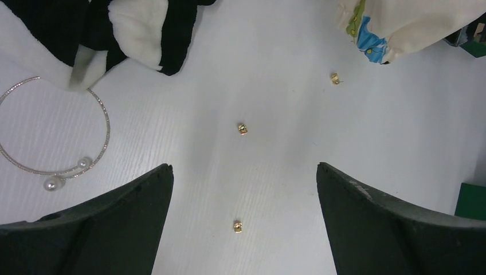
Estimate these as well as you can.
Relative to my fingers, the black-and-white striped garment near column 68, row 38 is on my left.
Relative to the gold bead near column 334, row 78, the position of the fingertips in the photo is lower.
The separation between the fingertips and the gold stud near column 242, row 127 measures 15.8 centimeters.
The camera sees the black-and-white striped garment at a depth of 22.1 centimeters.
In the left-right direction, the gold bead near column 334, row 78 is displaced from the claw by 12.0 centimeters to the right.
